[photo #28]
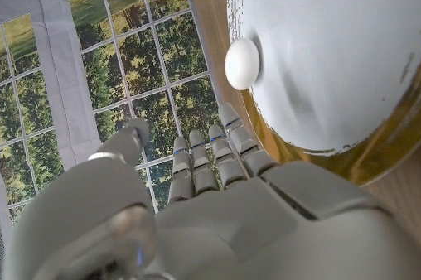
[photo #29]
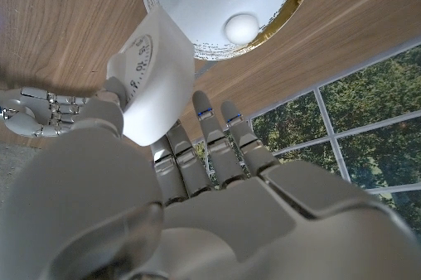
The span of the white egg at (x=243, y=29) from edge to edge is 60 mm.
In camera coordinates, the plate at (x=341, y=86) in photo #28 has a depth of 126 mm.
